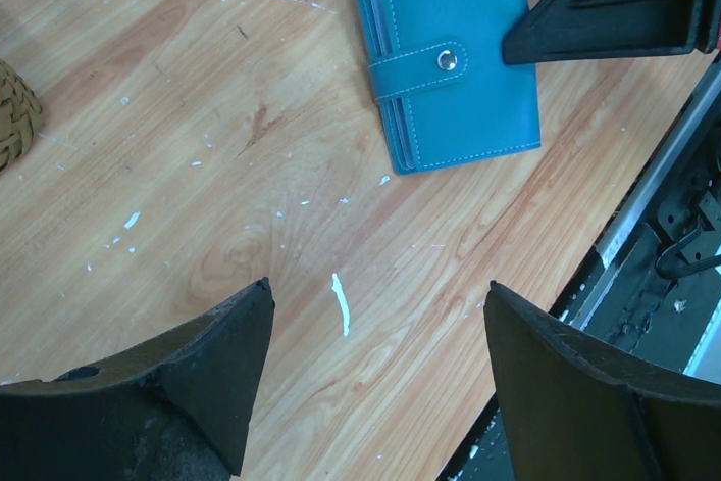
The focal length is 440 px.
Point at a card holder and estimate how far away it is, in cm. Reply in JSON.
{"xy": [453, 78], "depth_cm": 22.0}
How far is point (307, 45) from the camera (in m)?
0.230
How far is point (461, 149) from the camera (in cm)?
23.4
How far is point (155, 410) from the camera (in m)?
0.071
